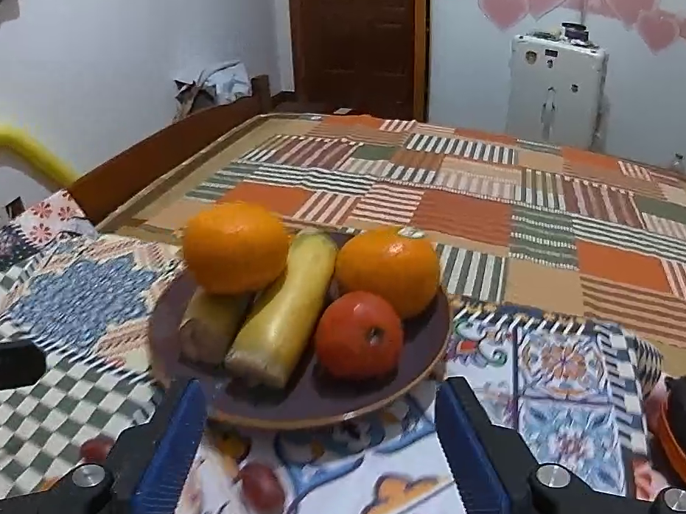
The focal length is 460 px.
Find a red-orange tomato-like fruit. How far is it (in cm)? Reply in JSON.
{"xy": [360, 331], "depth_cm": 23.1}
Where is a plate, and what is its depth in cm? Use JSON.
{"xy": [315, 400], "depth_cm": 24.1}
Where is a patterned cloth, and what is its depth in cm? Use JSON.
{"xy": [533, 224], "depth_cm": 77.7}
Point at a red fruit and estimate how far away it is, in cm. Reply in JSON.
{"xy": [262, 490], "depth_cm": 19.3}
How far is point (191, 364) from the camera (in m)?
0.265
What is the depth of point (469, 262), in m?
0.686
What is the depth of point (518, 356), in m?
0.274
